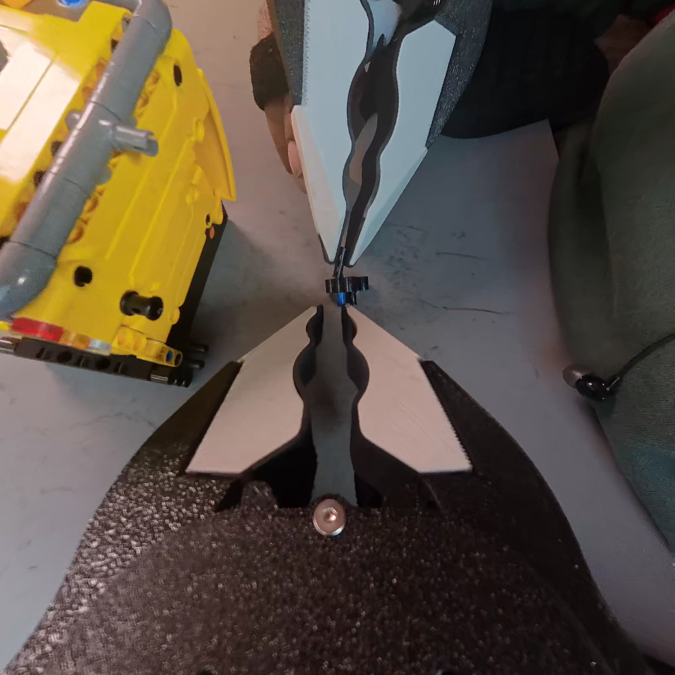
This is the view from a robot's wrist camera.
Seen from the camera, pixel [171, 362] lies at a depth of 12.6 cm.
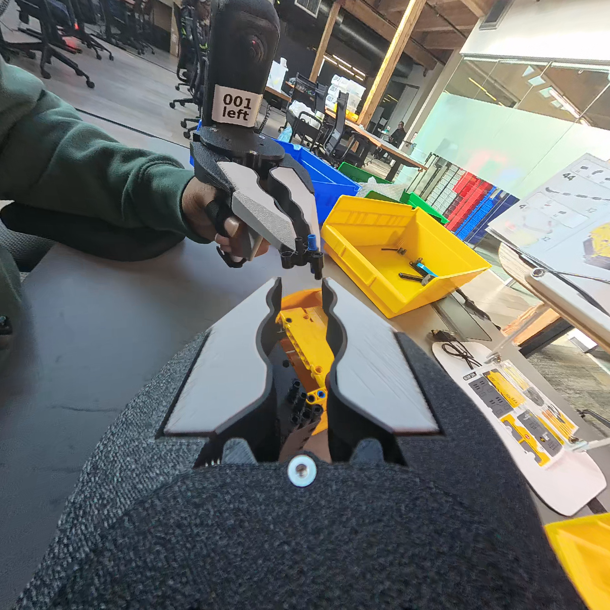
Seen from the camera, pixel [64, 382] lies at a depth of 18.5 cm.
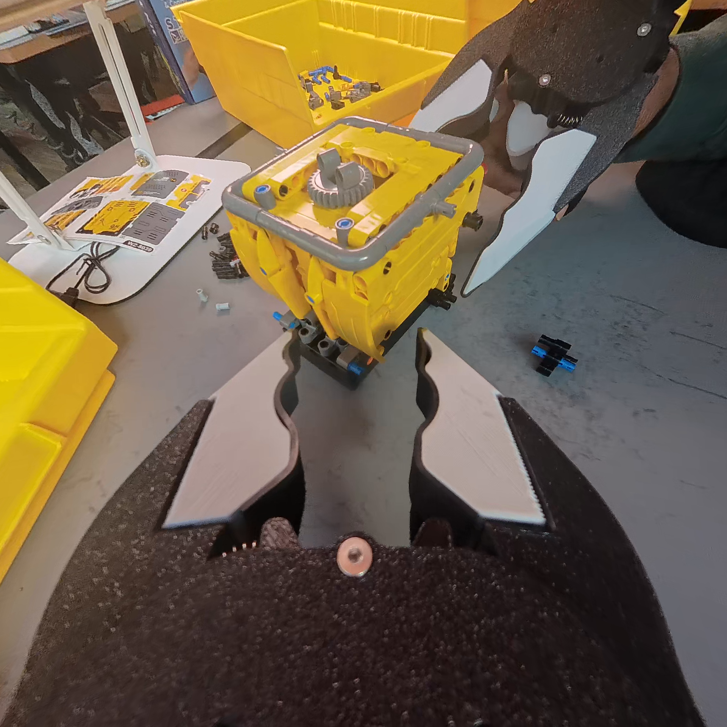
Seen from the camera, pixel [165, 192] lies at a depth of 32.0 cm.
